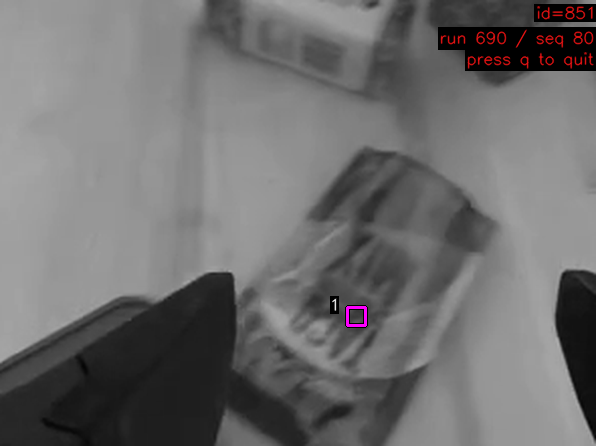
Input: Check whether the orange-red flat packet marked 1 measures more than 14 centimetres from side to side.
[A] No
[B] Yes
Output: A
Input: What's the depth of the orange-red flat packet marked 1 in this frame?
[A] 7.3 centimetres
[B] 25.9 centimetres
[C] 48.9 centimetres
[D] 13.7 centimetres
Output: B
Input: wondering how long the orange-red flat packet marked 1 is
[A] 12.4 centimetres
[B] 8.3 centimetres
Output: A
